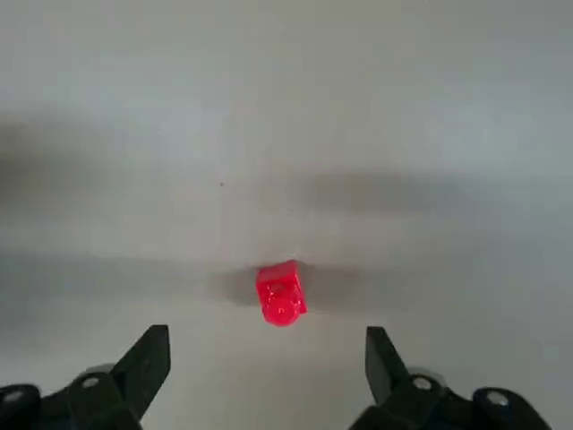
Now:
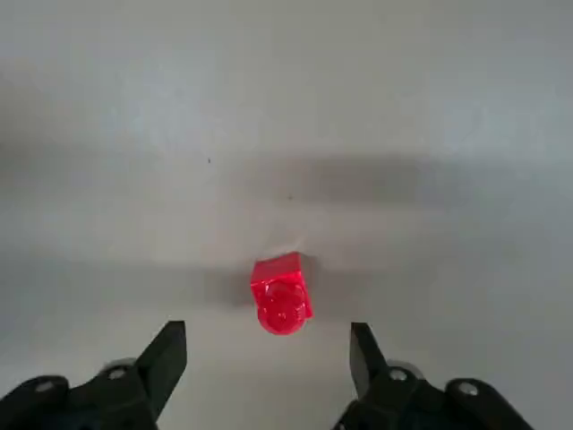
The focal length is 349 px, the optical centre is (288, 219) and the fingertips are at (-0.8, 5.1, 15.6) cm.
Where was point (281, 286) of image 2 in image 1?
[280, 286]
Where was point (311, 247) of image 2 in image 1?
[310, 252]
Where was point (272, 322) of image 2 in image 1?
[273, 315]
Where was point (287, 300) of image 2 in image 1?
[286, 297]
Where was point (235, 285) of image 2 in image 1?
[239, 284]
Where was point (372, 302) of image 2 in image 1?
[371, 298]
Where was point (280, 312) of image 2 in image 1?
[280, 307]
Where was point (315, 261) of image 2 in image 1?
[311, 265]
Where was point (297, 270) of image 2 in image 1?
[294, 274]
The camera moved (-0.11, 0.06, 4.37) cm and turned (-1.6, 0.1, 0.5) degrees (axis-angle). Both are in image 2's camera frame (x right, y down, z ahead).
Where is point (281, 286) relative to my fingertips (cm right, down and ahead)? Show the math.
Match in image 1: (280, 286)
Lens distortion: small, but the parallax is too slight for a reliable depth
Depth ≈ 20.0 cm
Right of the camera = (x − centre x) × depth / focal length = (281 − 288) × 20.0 / 349 = -0.4 cm
Down from the camera = (y − centre y) × depth / focal length = (286 − 219) × 20.0 / 349 = 3.8 cm
From the fingertips = (right, down, depth) − fingertips = (-0.4, 3.8, 20.0) − (-0.8, 5.1, 15.6) = (0.4, -1.3, 4.4) cm
If I closed now, would that point be between the fingertips? no
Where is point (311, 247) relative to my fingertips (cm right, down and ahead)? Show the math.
Match in image 1: (310, 252)
Lens distortion: small
With the camera's turn undone = (310, 252) rotated by (1.6, -0.1, -0.5) degrees = (310, 242)
Shift in y = 242 − 247 = -5 px, too small to triangulate
Depth ≈ 23.5 cm
Right of the camera = (x − centre x) × depth / focal length = (311 − 288) × 23.5 / 349 = 1.5 cm
Down from the camera = (y − centre y) × depth / focal length = (247 − 219) × 23.5 / 349 = 1.9 cm
From the fingertips = (right, down, depth) − fingertips = (1.5, 1.9, 23.5) − (-0.8, 5.1, 15.6) = (2.3, -3.2, 7.9) cm
If I closed now, would that point be between the fingertips? no
